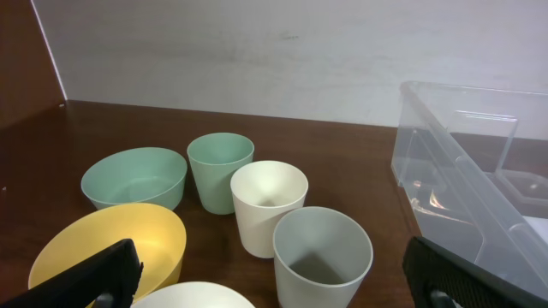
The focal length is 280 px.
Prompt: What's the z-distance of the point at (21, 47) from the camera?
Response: Around 55.4 cm.

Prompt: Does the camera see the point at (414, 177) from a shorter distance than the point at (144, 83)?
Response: yes

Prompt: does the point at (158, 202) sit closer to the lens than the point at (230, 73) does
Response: yes

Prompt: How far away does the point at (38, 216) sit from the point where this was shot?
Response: 33.8 cm from the camera.

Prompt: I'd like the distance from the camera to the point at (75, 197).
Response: It's roughly 37.0 cm from the lens.

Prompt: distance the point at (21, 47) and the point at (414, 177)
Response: roughly 75.7 cm

